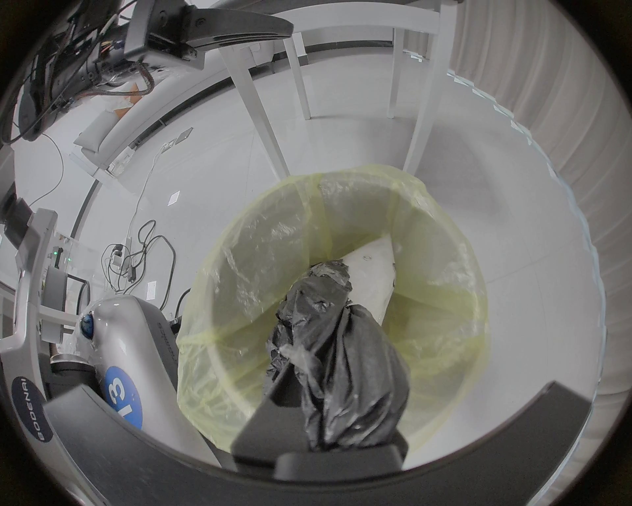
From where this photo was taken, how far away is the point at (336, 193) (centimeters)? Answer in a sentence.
The camera sees the point at (336, 193) at a depth of 16.2 centimeters.
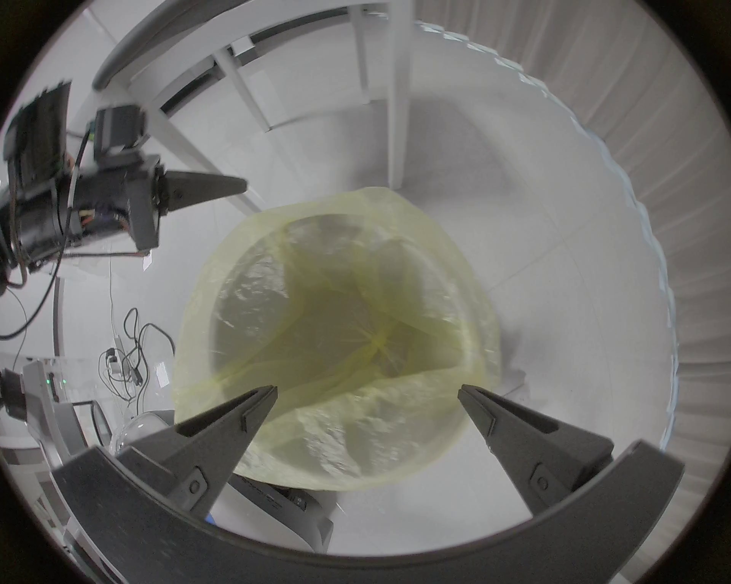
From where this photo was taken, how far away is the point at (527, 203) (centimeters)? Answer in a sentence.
The camera sees the point at (527, 203) at a depth of 37.7 centimeters.
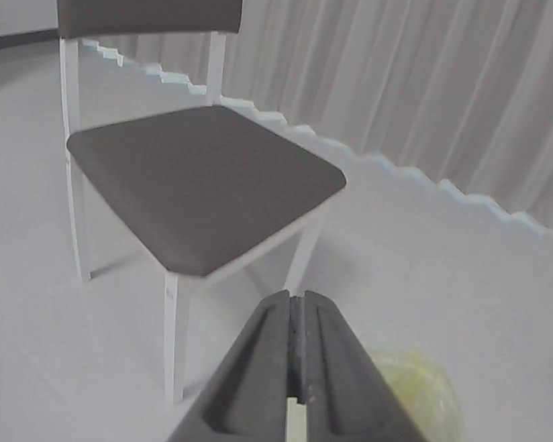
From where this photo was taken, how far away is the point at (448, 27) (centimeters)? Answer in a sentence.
The camera sees the point at (448, 27) at a depth of 120.1 centimeters.
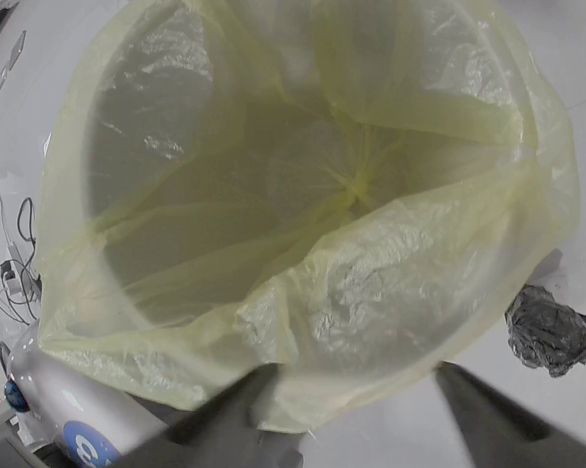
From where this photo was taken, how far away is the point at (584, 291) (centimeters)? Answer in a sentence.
The camera sees the point at (584, 291) at a depth of 22.6 centimeters.
